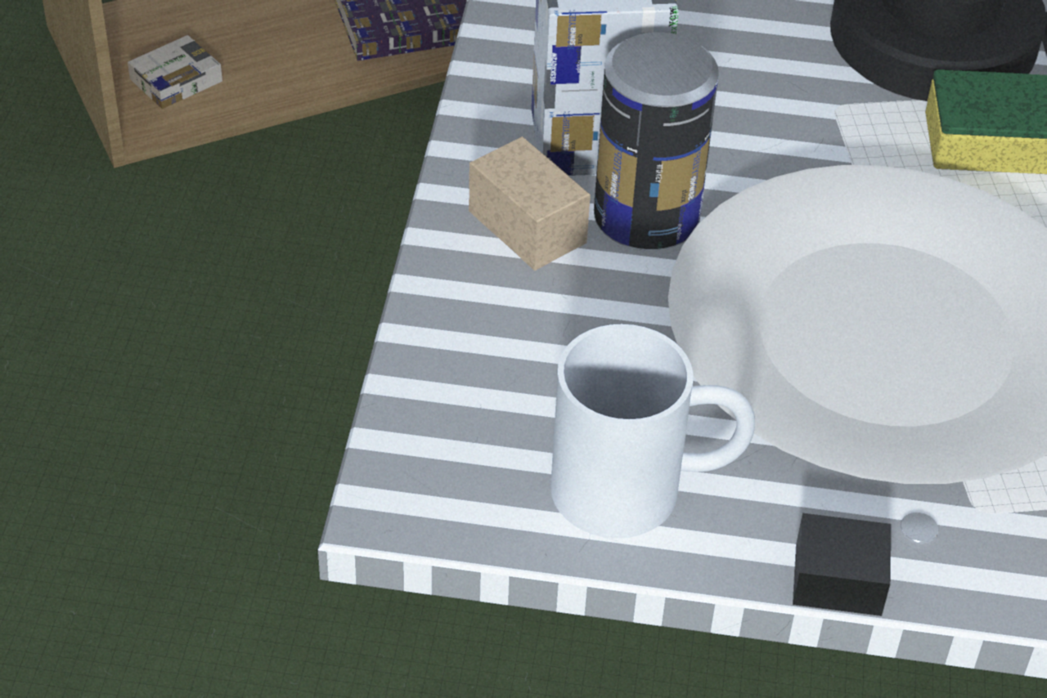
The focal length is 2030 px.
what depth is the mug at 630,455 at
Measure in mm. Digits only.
1037
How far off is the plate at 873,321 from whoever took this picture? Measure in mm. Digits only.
1198
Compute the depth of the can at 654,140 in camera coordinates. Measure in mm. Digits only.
1170
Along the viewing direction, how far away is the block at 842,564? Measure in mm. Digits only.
1044
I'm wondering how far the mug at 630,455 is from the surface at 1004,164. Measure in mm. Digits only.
397
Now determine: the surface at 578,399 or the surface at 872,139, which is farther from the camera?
surface at 872,139
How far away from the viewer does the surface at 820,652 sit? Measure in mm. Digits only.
1866
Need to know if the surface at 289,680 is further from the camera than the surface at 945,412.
yes
